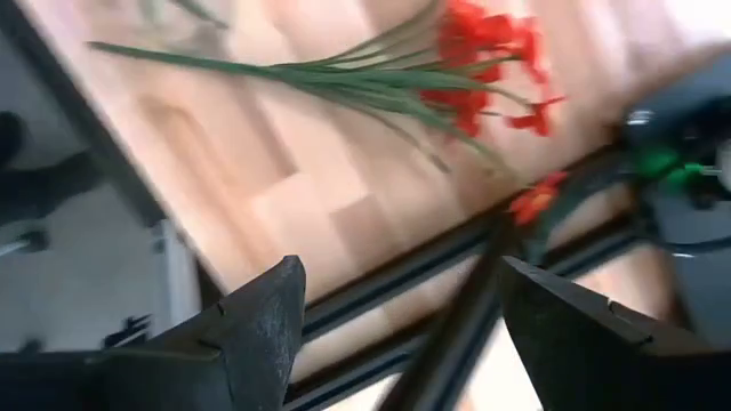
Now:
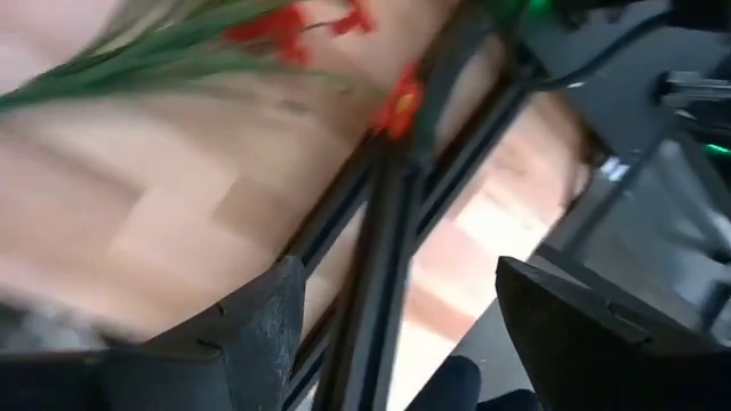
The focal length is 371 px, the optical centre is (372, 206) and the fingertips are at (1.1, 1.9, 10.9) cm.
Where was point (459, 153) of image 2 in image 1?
[558, 262]
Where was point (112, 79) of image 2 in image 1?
[326, 86]
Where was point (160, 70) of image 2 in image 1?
[362, 94]
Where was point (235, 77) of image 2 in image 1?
[408, 122]
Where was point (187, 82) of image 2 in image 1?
[373, 110]
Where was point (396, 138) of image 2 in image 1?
[520, 224]
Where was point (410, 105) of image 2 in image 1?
[543, 204]
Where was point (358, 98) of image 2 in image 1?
[493, 181]
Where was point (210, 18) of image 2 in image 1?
[420, 76]
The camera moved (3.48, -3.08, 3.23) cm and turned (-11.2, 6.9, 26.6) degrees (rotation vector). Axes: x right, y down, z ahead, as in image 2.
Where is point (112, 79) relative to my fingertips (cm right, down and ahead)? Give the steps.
Match in image 1: (326, 86)
Lens distortion: small
Without the rotation = (326, 86) rotated by (11.2, -6.9, -26.6) degrees = (203, 46)
Disparity in x = 203 − 112 = 91 px
Pixels from centre = 203 − 372 = -169 px
Depth = (focal length × move right − pixels from centre × move ahead) / disparity = (371 × 3.48 − (-169) × 3.23) / 91 = (1291.08 − (-545.87)) / 91 = 1836.95 / 91 = 20.2 cm
Right of the camera ≈ -14.4 cm
Down from the camera ≈ -7.0 cm
From the fingertips = (right, down, depth) − fingertips = (-14.4, -7.0, 20.2) − (1.1, 1.9, 10.9) = (-15.5, -8.9, 9.3) cm
Between the fingers? no
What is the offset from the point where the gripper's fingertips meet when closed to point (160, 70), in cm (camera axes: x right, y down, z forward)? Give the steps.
Match in image 1: (362, 94)
Lens distortion: small
Without the rotation = (362, 94) rotated by (11.2, -6.9, -26.6) degrees = (244, 38)
Disparity in x = 244 − 160 = 84 px
Pixels from centre = 244 − 372 = -128 px
Depth = (focal length × move right − pixels from centre × move ahead) / disparity = (371 × 3.48 − (-128) × 3.23) / 84 = (1291.08 − (-413.44)) / 84 = 1704.52 / 84 = 20.3 cm
Right of the camera ≈ -11.8 cm
Down from the camera ≈ -7.5 cm
From the fingertips = (right, down, depth) − fingertips = (-11.8, -7.5, 20.3) − (1.1, 1.9, 10.9) = (-12.9, -9.4, 9.4) cm
Between the fingers? no
